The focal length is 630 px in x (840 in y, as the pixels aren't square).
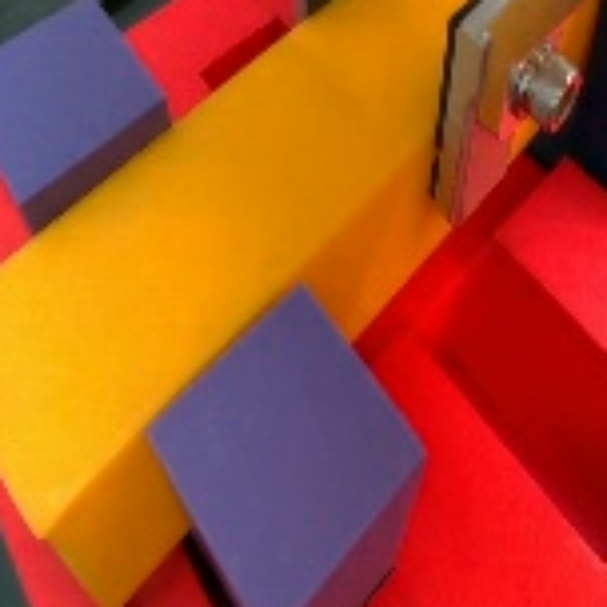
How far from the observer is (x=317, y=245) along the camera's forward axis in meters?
0.109

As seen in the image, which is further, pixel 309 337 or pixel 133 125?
pixel 133 125

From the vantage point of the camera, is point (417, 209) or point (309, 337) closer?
point (309, 337)

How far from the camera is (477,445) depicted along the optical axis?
14.9 cm

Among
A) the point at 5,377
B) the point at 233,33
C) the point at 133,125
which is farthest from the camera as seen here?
the point at 233,33

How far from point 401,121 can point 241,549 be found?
0.067m

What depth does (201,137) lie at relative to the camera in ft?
0.402

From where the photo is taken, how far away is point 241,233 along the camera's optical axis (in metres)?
0.112

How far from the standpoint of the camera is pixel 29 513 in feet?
0.305

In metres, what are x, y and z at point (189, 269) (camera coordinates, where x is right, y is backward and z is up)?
(-0.019, -0.109, 0.005)

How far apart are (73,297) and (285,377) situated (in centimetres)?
3.8

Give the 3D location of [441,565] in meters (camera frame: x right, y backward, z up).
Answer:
(0.030, -0.138, -0.043)

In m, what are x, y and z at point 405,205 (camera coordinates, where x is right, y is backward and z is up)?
(0.021, -0.125, 0.015)

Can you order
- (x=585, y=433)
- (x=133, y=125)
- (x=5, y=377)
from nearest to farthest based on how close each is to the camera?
(x=5, y=377) < (x=133, y=125) < (x=585, y=433)

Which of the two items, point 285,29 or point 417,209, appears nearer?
point 417,209

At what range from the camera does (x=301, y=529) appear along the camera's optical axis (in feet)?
0.296

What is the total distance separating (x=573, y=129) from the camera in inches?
7.37

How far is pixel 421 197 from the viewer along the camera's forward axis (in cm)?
12.9

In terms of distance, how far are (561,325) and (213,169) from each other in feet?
0.332

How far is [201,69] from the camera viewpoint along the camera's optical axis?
0.214m

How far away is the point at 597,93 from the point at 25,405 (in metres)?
0.148

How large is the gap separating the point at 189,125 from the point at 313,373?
4.8cm
